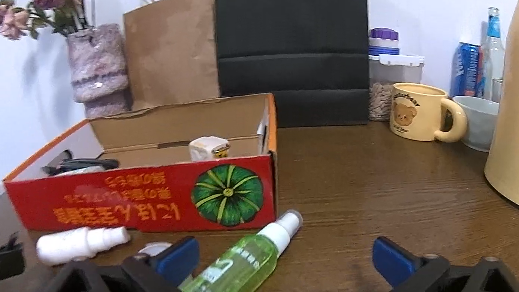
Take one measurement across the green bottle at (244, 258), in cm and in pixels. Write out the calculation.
Physical size ~ 3.1 cm
Edges: (234, 244), (262, 282)
Size in pixels = sqrt((262 - 234)**2 + (282 - 244)**2) = 47 px
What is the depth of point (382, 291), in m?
0.173
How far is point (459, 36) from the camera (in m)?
0.492
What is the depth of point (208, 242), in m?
0.226
